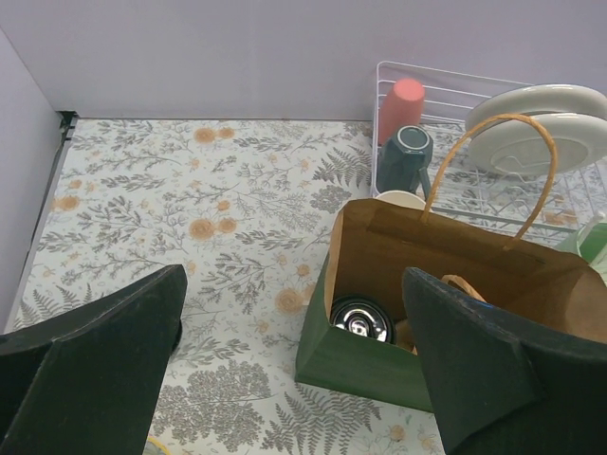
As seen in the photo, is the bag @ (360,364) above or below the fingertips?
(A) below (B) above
(A) below
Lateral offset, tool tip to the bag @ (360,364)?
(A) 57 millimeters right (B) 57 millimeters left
(A) 57 millimeters right
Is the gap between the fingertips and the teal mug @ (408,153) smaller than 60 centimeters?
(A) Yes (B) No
(A) Yes
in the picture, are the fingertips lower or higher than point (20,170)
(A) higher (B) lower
(B) lower
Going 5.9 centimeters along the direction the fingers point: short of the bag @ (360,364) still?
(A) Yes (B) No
(B) No
